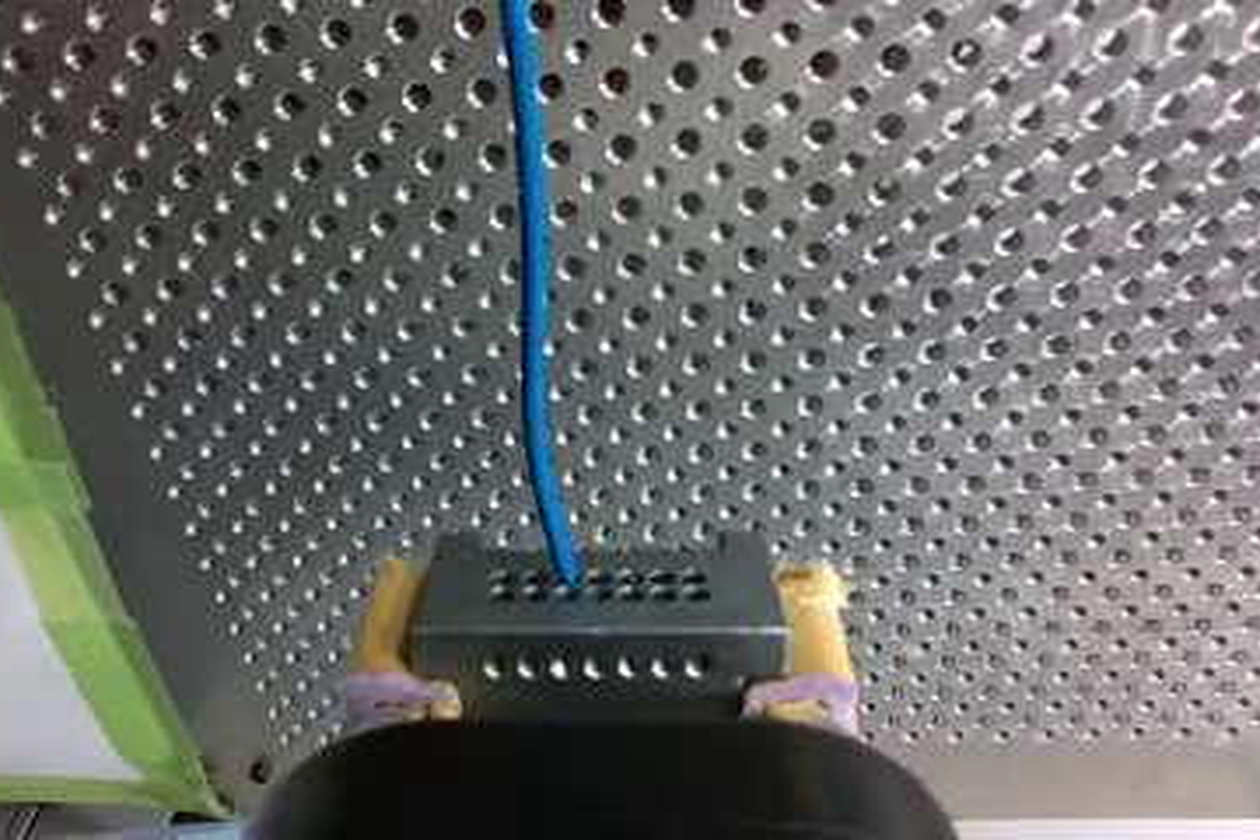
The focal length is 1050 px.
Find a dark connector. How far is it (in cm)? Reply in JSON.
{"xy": [596, 635], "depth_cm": 10.9}
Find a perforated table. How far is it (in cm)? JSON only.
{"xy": [978, 351], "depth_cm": 36.1}
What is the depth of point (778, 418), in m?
0.38
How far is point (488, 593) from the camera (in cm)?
11.5
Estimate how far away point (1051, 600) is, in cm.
43.0
